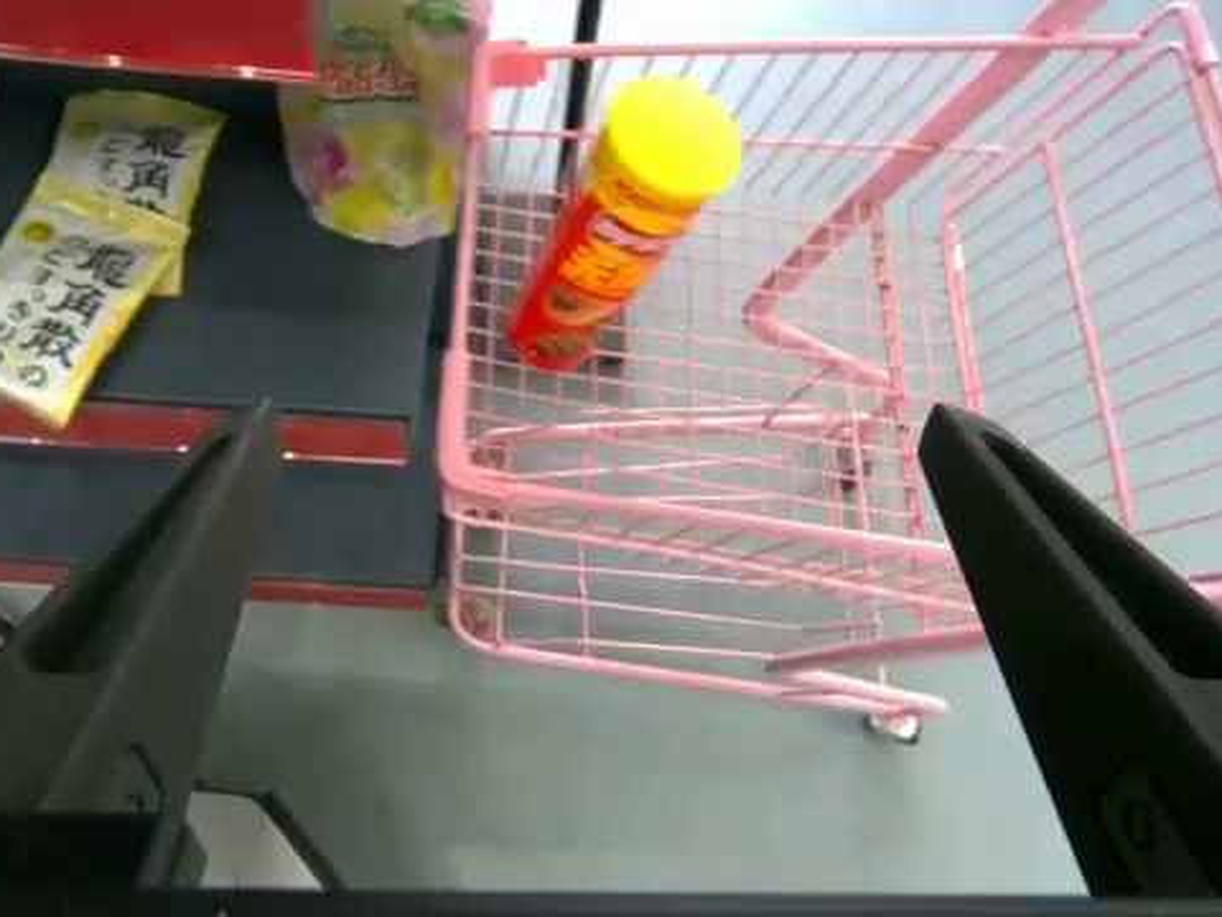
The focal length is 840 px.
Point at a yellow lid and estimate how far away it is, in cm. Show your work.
Location: (670, 126)
Edges: (624, 89), (723, 188)
Size in pixels = sqrt((723 - 624)^2 + (188 - 89)^2) = 140 px
True size: about 6.9 cm
Distance from the camera = focal length * true size / size in pixels = 840 * 6.9 / 140 = 41.4 cm
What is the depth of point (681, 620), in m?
1.14
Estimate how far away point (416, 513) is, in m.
1.05
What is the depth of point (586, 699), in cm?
111.0
